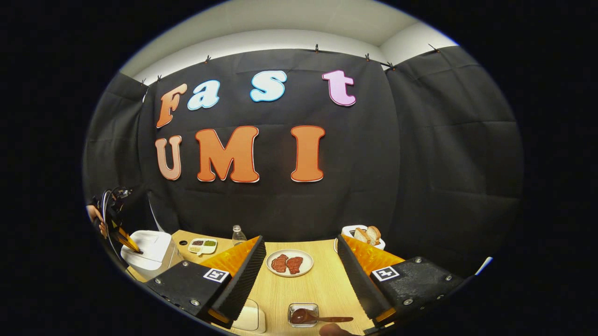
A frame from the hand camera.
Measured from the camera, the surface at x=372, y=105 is 70.1 cm away.
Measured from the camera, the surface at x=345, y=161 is 70.7 cm away.
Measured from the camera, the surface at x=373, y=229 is 42.9 cm away.
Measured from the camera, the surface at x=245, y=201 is 69.7 cm away.
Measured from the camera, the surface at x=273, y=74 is 62.6 cm away.
